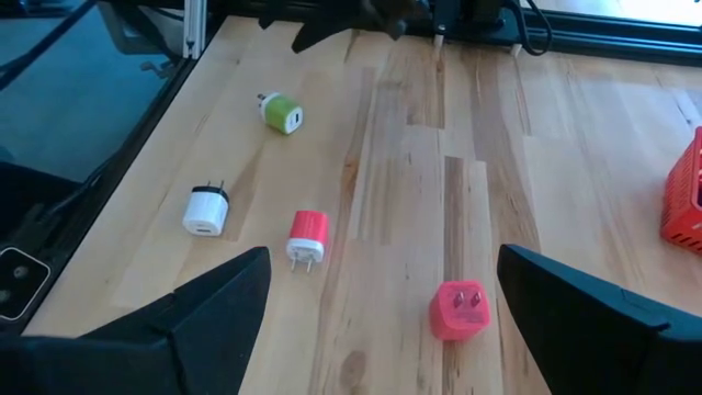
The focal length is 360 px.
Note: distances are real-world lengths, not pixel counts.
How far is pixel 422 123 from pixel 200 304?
0.369m

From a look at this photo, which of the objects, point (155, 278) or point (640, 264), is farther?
point (640, 264)

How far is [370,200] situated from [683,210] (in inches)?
10.76

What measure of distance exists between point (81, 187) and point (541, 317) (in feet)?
1.291

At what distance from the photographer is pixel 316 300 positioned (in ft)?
0.943

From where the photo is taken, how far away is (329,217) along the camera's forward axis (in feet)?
1.087

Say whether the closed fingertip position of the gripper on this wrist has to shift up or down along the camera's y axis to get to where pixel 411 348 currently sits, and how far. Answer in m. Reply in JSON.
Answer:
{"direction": "down", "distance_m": 0.096}

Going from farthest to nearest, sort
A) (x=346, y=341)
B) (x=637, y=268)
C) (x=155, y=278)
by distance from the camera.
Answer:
(x=637, y=268), (x=155, y=278), (x=346, y=341)

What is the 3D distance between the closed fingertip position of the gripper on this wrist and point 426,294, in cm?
19.9

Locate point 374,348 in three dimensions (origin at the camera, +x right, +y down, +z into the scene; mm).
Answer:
(12, 114, 268)

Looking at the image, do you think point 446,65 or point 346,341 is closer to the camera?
point 346,341

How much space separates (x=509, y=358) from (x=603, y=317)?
0.765ft

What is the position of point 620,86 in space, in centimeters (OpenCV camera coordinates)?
(34.1, -14.6, 45.8)

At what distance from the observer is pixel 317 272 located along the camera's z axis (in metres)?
0.301

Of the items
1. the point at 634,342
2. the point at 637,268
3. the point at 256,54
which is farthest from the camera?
the point at 256,54

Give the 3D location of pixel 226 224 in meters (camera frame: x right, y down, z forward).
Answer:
(-0.120, 0.024, 0.323)

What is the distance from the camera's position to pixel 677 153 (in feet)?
1.296

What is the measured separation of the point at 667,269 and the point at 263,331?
354 mm

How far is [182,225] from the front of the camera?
32.1 cm

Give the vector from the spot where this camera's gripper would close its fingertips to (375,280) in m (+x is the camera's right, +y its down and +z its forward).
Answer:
(0.004, 0.050, 0.190)

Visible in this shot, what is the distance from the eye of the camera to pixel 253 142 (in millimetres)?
380

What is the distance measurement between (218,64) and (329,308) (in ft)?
1.135

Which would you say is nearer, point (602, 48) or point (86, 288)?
point (86, 288)

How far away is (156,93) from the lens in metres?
0.455

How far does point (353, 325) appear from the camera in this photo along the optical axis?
0.910 ft

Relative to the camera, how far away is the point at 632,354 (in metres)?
0.062

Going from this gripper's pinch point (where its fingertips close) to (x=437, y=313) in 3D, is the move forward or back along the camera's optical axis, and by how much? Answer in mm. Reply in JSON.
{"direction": "forward", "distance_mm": 149}
